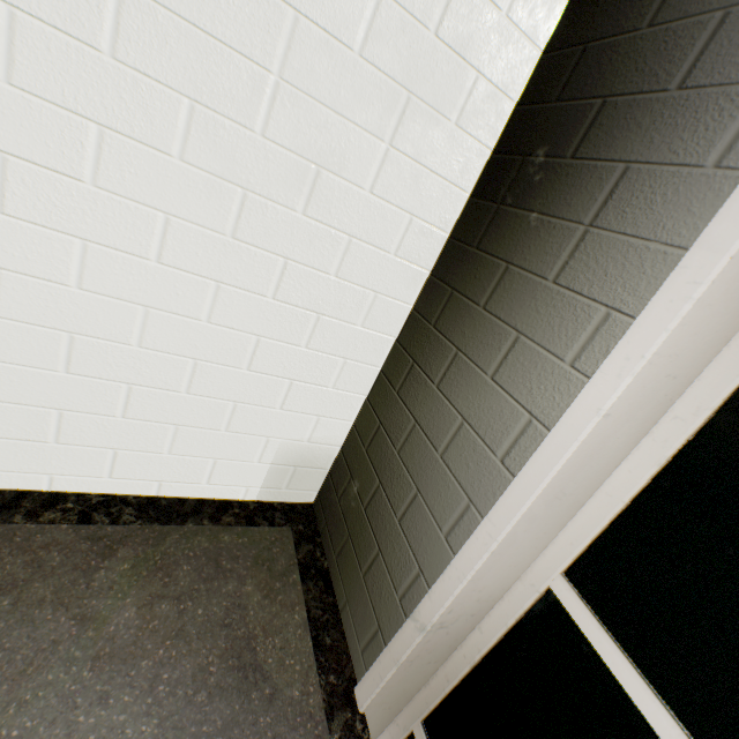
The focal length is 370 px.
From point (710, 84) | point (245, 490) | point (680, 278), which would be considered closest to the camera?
point (680, 278)

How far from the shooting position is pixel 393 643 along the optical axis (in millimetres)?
1270

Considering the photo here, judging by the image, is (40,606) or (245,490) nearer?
(40,606)

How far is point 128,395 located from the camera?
1.45 m

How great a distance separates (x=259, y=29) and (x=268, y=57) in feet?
0.20

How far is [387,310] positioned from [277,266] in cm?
51

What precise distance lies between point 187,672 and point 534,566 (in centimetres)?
118

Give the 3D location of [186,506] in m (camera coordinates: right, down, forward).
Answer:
(-0.87, 0.65, 1.76)

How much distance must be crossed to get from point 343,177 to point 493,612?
1535mm

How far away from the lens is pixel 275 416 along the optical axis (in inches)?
68.2

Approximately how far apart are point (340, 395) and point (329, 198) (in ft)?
2.87

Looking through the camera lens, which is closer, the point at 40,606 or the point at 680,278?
the point at 680,278

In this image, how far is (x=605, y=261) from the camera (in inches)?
37.1

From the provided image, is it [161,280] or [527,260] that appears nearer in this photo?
[527,260]

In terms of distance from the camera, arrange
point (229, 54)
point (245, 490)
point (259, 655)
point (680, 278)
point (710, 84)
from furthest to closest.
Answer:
1. point (245, 490)
2. point (259, 655)
3. point (229, 54)
4. point (710, 84)
5. point (680, 278)

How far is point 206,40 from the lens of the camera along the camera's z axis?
1.02 m

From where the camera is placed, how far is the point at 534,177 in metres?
1.21

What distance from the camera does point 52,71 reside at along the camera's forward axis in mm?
955

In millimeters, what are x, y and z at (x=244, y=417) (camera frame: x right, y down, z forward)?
(-569, 218, 1679)

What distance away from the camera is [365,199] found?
137cm

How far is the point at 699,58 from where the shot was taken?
2.81 feet

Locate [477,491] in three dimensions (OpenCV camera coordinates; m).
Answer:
(0.33, 0.37, 1.13)

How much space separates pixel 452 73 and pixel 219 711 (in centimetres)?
223
